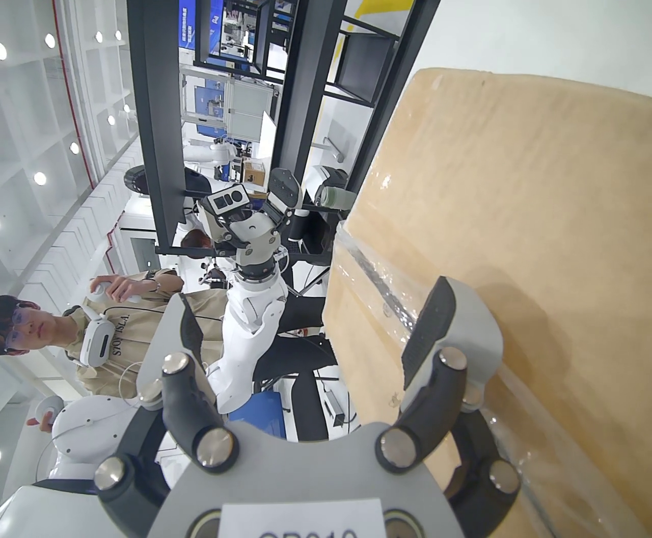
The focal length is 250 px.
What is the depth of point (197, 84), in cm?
288.0
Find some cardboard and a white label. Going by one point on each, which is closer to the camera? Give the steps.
Cardboard: pixel (521, 193), depth: about 9.0 cm
White label: pixel (338, 518), depth: about 4.6 cm
Compare the depths: 4.6 < 9.0
Answer: white label
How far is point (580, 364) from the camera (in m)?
0.070
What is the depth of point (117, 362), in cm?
77.3
